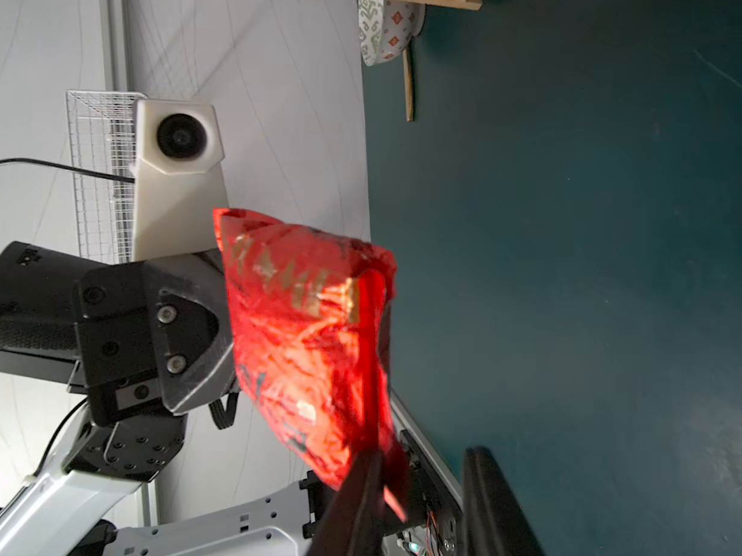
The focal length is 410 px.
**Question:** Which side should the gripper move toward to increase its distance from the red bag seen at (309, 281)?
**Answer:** right

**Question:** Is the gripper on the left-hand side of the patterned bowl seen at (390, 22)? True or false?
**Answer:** false

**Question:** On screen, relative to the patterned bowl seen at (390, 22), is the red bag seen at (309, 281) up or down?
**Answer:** down

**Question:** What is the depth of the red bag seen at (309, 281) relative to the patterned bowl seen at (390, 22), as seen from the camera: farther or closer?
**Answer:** closer

